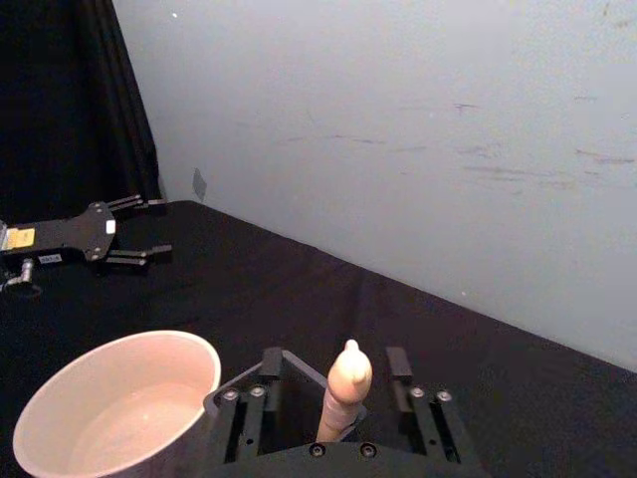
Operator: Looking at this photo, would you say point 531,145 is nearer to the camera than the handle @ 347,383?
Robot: No.
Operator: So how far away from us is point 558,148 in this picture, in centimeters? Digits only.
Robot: 32.9
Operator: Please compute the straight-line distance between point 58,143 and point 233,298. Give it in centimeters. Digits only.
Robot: 67.7
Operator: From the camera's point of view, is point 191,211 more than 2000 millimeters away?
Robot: No.
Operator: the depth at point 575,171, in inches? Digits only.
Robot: 12.8
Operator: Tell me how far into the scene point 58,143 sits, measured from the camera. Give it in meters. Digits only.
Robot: 0.886
